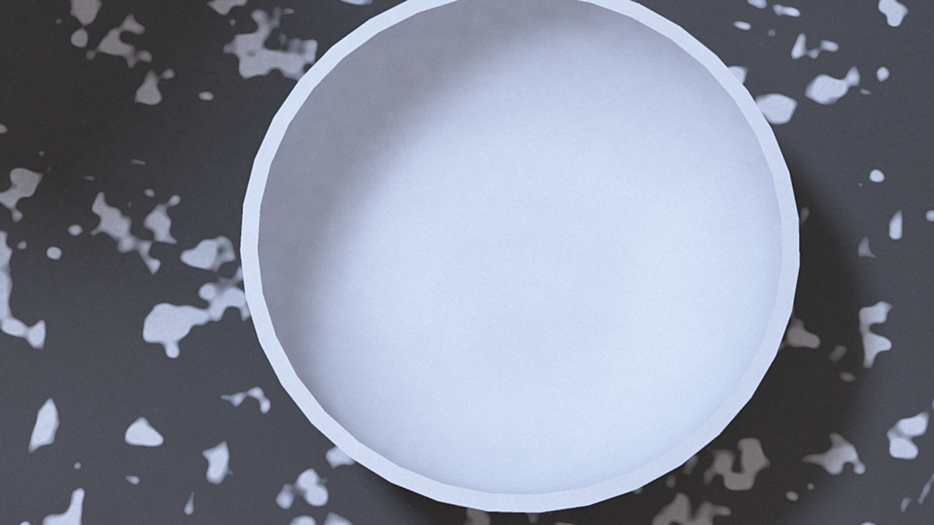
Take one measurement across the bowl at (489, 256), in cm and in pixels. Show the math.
Real size ≈ 9.8 cm
Endpoints: (241, 256), (798, 256)
Apparent size = 798 − 241 = 557 px
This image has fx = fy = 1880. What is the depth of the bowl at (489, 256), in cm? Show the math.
Distance = focal length × real size ÷ apparent size = 1880 × 9.8 ÷ 557 = 33.1 cm
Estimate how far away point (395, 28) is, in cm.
34.5
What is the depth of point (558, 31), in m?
0.35
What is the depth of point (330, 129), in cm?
35.1
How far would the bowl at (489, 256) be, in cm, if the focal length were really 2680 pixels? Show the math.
Distance = focal length × real size ÷ apparent size = 2680 × 9.8 ÷ 557 = 47.2 cm
